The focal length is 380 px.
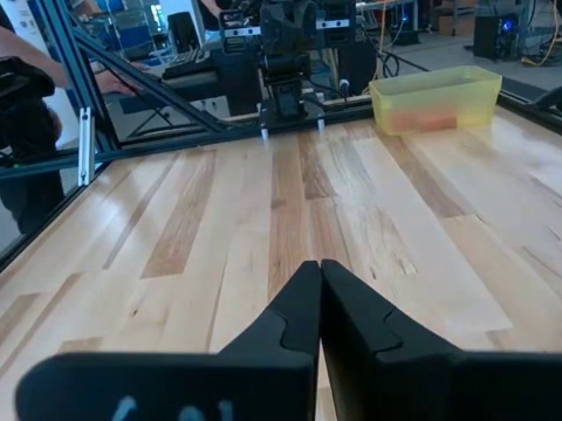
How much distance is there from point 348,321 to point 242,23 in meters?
0.53

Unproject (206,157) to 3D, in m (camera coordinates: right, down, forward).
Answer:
(-0.131, -0.094, 0.674)

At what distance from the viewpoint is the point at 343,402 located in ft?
0.26

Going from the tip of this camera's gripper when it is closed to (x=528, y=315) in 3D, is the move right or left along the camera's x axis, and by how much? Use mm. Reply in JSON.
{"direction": "right", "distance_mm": 169}

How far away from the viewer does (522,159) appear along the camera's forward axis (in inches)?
18.58

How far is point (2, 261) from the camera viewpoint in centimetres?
46.6

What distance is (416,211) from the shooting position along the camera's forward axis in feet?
1.36

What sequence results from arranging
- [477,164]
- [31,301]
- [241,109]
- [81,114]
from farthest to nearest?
[241,109] > [81,114] > [477,164] > [31,301]

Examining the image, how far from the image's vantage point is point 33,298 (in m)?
0.39

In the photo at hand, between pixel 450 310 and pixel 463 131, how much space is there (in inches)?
15.18

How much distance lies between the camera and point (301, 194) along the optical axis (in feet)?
1.62

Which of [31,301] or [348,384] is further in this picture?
[31,301]

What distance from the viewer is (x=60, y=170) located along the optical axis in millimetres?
735

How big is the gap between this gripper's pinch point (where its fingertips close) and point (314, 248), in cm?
27.9

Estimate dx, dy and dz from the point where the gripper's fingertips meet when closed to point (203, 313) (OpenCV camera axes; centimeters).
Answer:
(-7.8, 7.1, 22.1)

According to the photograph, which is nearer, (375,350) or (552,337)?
(375,350)

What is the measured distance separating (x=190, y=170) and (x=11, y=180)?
383 mm

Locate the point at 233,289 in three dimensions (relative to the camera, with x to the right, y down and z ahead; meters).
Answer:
(-0.044, 0.073, 0.353)

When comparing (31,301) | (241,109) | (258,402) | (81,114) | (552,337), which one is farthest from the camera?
(241,109)

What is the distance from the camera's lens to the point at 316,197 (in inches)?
18.88

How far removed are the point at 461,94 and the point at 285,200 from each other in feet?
1.10

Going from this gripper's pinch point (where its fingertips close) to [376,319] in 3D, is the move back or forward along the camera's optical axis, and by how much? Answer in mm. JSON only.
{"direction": "back", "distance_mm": 40}

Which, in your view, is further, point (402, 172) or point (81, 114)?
point (81, 114)

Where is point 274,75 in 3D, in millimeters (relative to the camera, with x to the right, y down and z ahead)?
(-12, -245, 689)

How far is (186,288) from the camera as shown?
14.43 inches

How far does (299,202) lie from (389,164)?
0.481ft

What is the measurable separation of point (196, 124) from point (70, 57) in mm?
249
